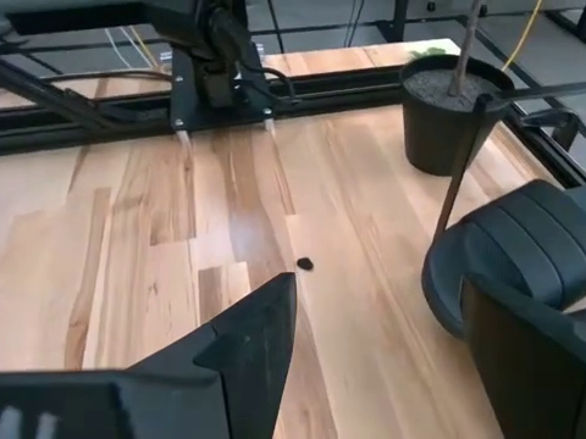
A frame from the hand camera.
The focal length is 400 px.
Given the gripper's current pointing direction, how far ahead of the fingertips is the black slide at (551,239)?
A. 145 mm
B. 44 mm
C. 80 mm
A
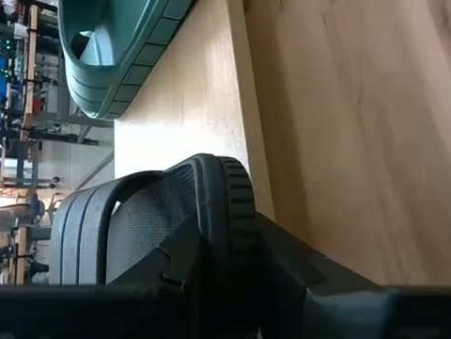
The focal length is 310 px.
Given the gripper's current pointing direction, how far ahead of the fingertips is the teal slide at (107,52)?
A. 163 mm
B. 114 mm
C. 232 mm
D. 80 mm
C
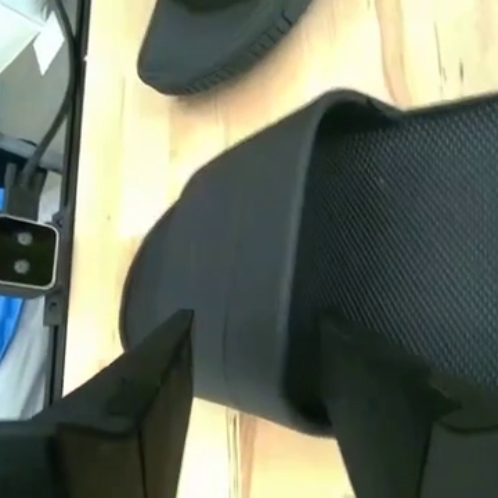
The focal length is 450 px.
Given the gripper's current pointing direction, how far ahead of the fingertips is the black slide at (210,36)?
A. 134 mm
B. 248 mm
A
